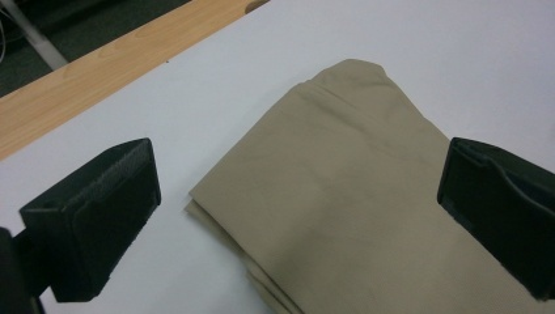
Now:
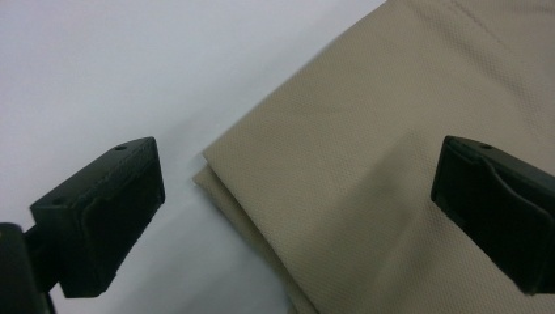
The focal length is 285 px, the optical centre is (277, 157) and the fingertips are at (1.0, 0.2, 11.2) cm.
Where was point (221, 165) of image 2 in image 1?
[203, 198]
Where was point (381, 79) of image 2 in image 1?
[293, 135]
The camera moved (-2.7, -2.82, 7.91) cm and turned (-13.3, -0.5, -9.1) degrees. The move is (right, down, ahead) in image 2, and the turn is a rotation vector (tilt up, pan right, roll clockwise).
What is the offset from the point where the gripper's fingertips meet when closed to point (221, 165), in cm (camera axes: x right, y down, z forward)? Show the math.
Same point in image 1: (203, 198)
Lens distortion: small
Corrected for the turn = (203, 198) rotated by (13.3, 0.5, 9.1) degrees = (205, 120)
Parallax in y = 120 - 165 = -45 px
Pixels from centre = 120 - 157 = -37 px
Depth = (focal length * move down - pixels from centre * move ahead) / parallax = (285 * (-2.82) - (-37) * 7.91) / (-45) = (-803.7 - (-292.67)) / (-45) = -511.03 / (-45) = 11.4 cm
Right of the camera = (x - centre x) * depth / focal length = (221 - 277) * 11.4 / 285 = -2.2 cm
Down from the camera = (y - centre y) * depth / focal length = (165 - 157) * 11.4 / 285 = 0.3 cm
From the fingertips = (right, down, depth) - fingertips = (-2.2, 0.3, 11.4) - (1.0, 0.2, 11.2) = (-3.2, 0.1, 0.2) cm
Is that point where the fingertips would close? maybe
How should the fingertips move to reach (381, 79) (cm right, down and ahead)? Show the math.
Same point in image 1: (293, 135)
Lens distortion: small
Corrected for the turn = (293, 135) rotated by (13.3, 0.5, 9.1) degrees = (305, 69)
Parallax in x = 305 - 381 = -76 px
Pixels from centre = 305 - 277 = 28 px
Depth = (focal length * move right - pixels from centre * move ahead) / parallax = (285 * (-2.7) - 28 * 7.91) / (-76) = (-769.5 - 221.48) / (-76) = -990.98 / (-76) = 13.0 cm
Right of the camera = (x - centre x) * depth / focal length = (381 - 277) * 13.0 / 285 = 4.7 cm
Down from the camera = (y - centre y) * depth / focal length = (79 - 157) * 13.0 / 285 = -3.6 cm
From the fingertips = (right, down, depth) - fingertips = (4.7, -3.6, 13.0) - (1.0, 0.2, 11.2) = (3.7, -3.8, 1.8) cm
Is that point where the fingertips would close? no
